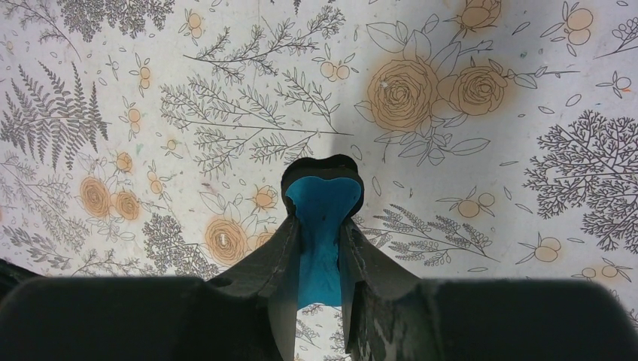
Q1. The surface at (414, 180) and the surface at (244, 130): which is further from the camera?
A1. The surface at (244, 130).

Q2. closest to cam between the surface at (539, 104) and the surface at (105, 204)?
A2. The surface at (539, 104).

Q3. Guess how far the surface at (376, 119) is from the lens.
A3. 0.20 m.

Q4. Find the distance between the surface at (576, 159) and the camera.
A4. 0.17 m.

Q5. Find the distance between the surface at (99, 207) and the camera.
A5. 0.30 m.

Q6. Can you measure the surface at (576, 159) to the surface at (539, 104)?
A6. 0.03 m.

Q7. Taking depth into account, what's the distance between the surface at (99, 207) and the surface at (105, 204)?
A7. 0.01 m.

